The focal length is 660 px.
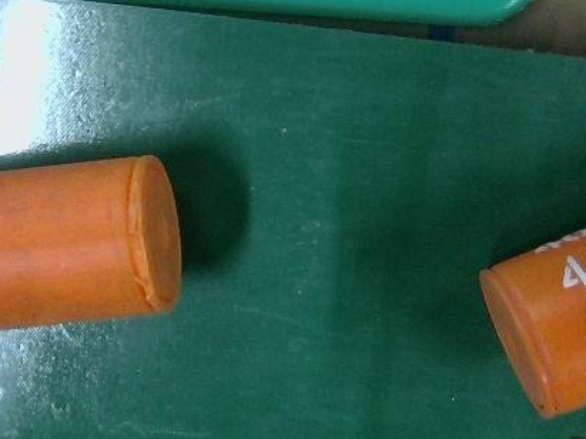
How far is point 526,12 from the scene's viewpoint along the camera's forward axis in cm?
26.0

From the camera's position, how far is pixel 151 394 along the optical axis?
21.5 centimetres

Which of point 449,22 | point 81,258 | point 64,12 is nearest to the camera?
point 81,258

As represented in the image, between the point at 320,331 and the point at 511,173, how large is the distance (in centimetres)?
7.7

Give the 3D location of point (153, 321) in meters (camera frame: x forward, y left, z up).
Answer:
(0.212, 0.044, -0.032)

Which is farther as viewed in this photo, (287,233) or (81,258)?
(287,233)

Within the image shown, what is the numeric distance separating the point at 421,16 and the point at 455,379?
0.128 m

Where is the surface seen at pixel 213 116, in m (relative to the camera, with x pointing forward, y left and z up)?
(0.201, 0.024, 0.031)

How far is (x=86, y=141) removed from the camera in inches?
8.02

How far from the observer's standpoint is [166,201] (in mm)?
193

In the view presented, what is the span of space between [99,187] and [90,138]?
3.1 centimetres

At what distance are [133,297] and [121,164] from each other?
0.036m

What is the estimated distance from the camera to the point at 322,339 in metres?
0.211

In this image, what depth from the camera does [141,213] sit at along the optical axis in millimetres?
175

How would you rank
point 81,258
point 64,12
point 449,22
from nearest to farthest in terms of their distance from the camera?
point 81,258 → point 64,12 → point 449,22

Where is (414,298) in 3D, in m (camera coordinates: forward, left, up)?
(0.208, -0.038, -0.025)

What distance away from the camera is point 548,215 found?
0.202 m

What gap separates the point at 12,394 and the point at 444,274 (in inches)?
5.64

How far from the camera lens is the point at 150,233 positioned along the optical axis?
0.587 ft

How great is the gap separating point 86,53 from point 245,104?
50mm

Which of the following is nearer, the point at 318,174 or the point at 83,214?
the point at 83,214

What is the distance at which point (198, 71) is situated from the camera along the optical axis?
19.9 cm
